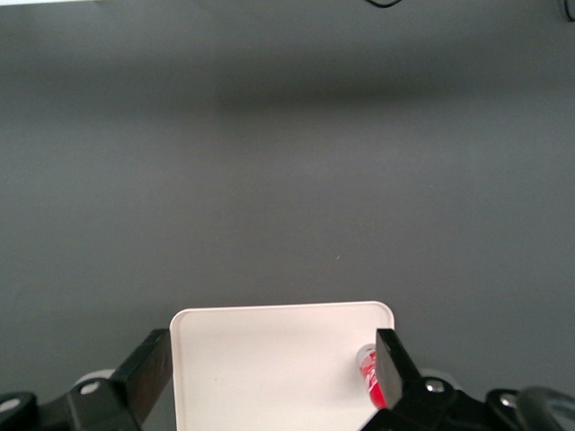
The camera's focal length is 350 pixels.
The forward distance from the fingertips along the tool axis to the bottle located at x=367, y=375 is 34 centimeters.
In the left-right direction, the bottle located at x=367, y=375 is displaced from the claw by 12 centimeters to the right.
